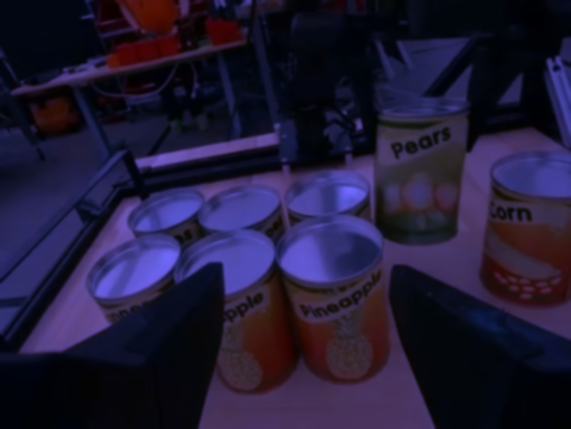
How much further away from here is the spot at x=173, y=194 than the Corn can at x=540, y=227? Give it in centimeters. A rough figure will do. 8 cm
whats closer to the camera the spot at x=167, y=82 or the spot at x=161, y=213 The spot at x=161, y=213
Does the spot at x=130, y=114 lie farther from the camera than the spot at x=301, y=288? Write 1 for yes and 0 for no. 1
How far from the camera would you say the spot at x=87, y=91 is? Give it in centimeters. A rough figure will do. 321 cm
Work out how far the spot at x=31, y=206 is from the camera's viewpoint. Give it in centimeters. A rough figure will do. 290 cm
